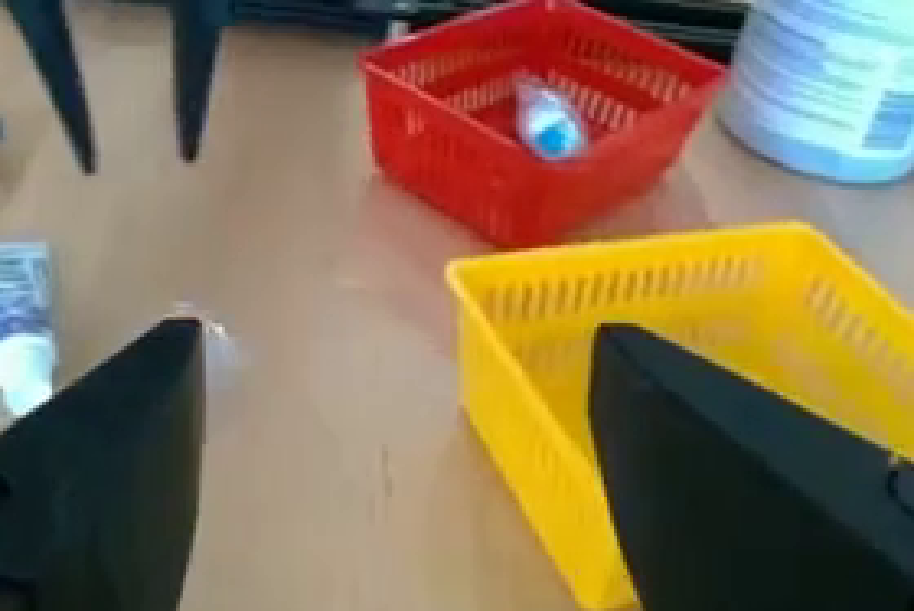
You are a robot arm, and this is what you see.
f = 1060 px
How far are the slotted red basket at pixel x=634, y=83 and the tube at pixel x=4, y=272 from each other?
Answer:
They're about 32.4 cm apart.
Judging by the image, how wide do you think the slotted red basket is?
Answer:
It's about 13.1 cm across.
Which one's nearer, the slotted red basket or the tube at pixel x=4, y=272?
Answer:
Pretty sure it's the tube.
